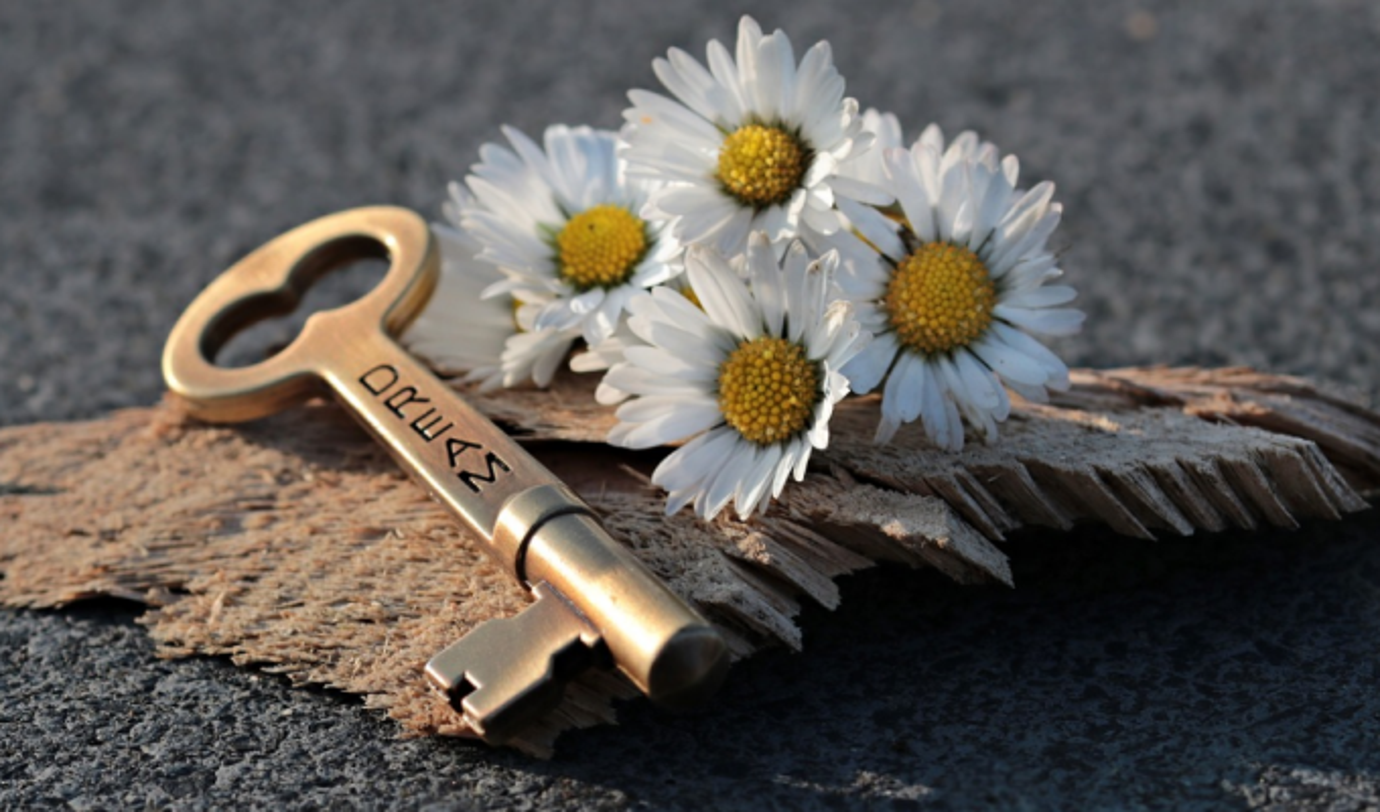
At full length, the daisy flower seen at [958, 289] measures close to 2.5 centimeters.
The span of the daisy flower seen at [958, 289] from edge to edge is 1.8 centimeters.
Side to side, the width of the white daisy bouquet is about 5.0 centimeters.
The camera sees the white daisy bouquet at a depth of 17.8 centimeters.
The Euclidean distance from the yellow flower center seen at [940, 299] to the key teeth seen at [516, 664] measures 4.4 centimeters.
